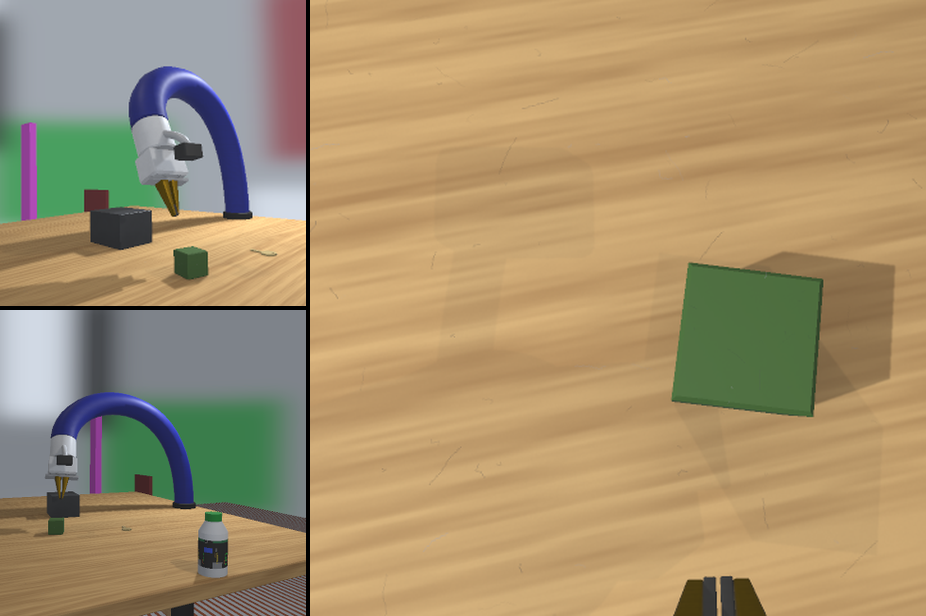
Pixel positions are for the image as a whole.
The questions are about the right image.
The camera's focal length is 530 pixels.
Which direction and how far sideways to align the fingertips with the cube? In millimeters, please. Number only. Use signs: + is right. +10
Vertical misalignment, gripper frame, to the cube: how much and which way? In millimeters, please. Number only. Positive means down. -21
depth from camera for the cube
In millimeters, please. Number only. 136
